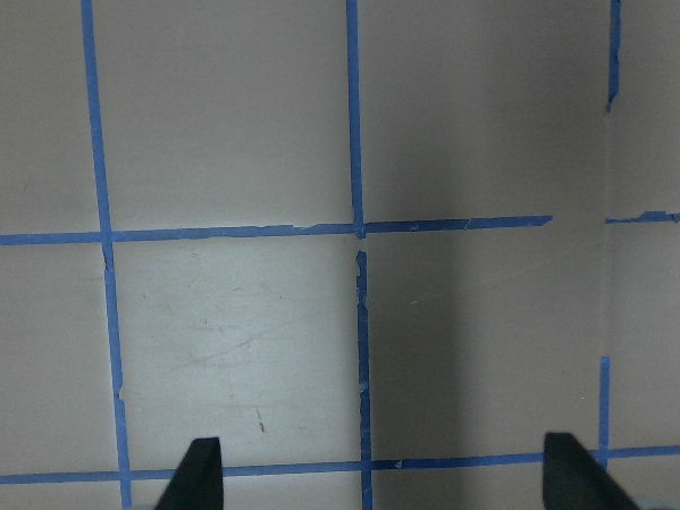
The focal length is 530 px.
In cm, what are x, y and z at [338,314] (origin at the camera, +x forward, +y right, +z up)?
(51.3, -0.1, -5.8)

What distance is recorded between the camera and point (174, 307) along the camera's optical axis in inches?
20.02

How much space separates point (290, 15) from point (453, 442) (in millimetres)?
442

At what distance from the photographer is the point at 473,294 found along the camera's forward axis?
0.514 m

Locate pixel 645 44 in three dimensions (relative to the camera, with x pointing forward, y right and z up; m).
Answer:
(0.491, 0.287, 0.198)

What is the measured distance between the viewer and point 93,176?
1.615 feet

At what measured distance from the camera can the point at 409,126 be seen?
49.4 cm

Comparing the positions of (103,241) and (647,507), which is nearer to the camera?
(103,241)

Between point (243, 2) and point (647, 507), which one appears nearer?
point (243, 2)

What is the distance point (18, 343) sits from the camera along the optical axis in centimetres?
50.9

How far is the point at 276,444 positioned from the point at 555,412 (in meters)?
0.284

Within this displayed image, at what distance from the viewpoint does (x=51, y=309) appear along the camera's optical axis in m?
0.506

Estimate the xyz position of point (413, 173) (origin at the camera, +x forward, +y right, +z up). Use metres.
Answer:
(0.499, 0.070, 0.078)

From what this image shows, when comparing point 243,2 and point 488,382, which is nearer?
point 243,2

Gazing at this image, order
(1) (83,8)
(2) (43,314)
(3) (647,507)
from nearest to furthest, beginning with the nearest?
(1) (83,8), (2) (43,314), (3) (647,507)

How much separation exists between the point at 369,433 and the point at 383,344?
92 millimetres

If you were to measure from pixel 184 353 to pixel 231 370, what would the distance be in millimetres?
48

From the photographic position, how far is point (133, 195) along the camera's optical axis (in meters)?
0.495

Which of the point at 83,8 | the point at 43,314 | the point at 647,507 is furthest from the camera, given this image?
the point at 647,507

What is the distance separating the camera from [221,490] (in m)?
0.147

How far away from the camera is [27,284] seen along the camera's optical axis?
1.648 ft

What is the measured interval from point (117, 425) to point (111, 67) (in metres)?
0.344

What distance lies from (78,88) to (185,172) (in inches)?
4.82
